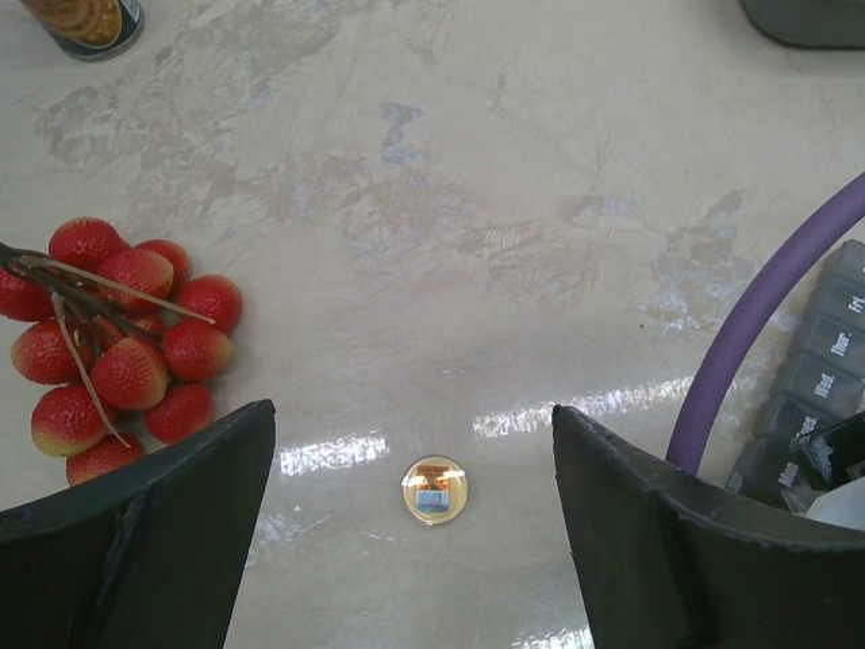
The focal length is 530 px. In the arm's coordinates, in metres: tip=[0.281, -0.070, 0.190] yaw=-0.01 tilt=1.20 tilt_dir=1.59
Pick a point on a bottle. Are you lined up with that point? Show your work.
Bottle: pixel (91, 30)
Where the gripper would land if lowered straight down: (444, 471)
Error right in the picture ≈ -0.269 m
Error up in the picture ≈ 0.327 m
Picture right, in the arm's axes = (cos(yaw), sin(yaw)) = (cos(-0.01), sin(-0.01)) = (1.000, -0.010)
Picture up, in the arm's axes = (-sin(yaw), cos(yaw)) = (0.010, 1.000)
Move = error right × picture right + error up × picture up = -0.269 × (1.000, -0.010) + 0.327 × (0.010, 1.000) = (-0.266, 0.330) m
Target = tip + move = (0.281, -0.070) + (-0.266, 0.330) = (0.015, 0.260) m
Length of the move = √((-0.266)² + 0.330²) = 0.424 m
Lined up (within 0.02 m)? 0.424 ≥ 0.02, so no
